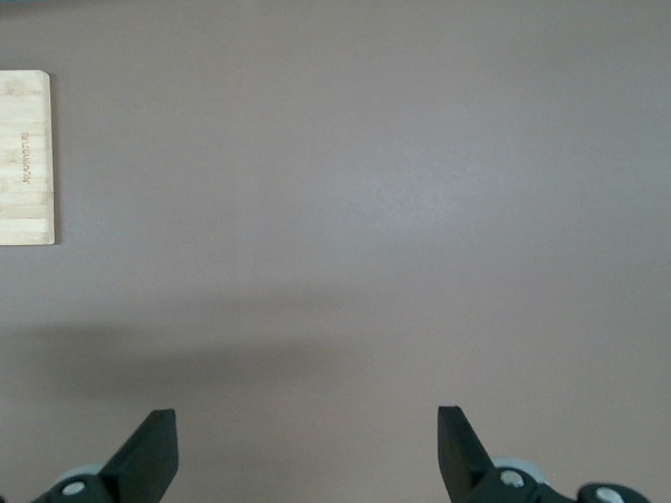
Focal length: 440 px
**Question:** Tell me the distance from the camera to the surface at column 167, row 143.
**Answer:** 24.3 inches.

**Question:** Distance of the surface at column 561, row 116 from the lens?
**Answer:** 23.8 inches.

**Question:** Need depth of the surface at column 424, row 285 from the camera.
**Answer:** 24.2 inches.

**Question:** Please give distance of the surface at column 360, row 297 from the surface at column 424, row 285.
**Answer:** 3.6 inches.

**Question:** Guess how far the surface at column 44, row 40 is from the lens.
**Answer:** 24.2 inches.

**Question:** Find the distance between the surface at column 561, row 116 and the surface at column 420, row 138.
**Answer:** 7.7 inches.

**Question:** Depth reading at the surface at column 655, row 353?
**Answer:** 24.0 inches.

